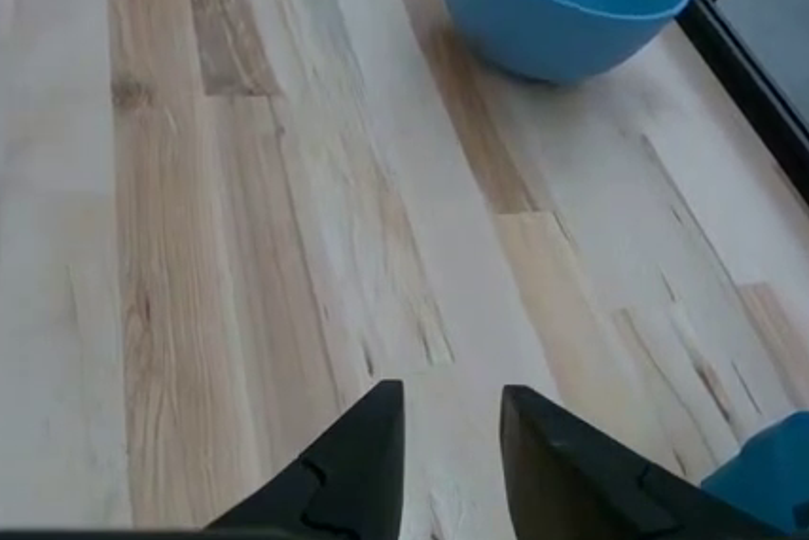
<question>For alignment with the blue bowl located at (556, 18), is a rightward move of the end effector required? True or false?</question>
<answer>true</answer>
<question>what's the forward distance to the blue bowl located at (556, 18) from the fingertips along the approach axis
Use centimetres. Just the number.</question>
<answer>25.2</answer>
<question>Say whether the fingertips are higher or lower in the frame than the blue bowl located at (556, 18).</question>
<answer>lower</answer>
